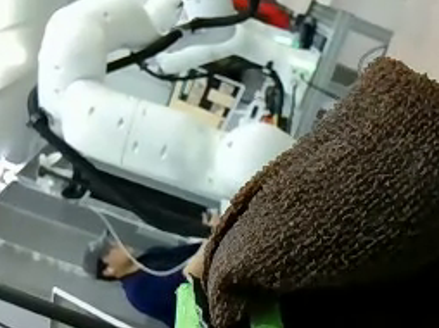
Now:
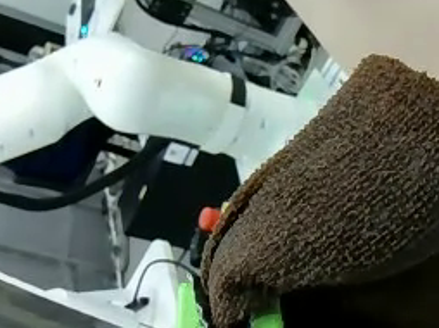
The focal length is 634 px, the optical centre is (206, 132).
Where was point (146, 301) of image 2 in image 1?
out of view
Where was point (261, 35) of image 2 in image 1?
hidden
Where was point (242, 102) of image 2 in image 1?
hidden
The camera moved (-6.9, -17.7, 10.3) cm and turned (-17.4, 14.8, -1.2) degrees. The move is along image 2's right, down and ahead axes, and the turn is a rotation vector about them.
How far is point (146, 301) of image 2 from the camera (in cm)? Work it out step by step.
Match in image 1: out of view, so can't triangulate
Depth by eye ≈ 111.9 cm
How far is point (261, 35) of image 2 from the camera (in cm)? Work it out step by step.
Match in image 1: hidden, so can't triangulate
Depth by eye ≈ 246.9 cm
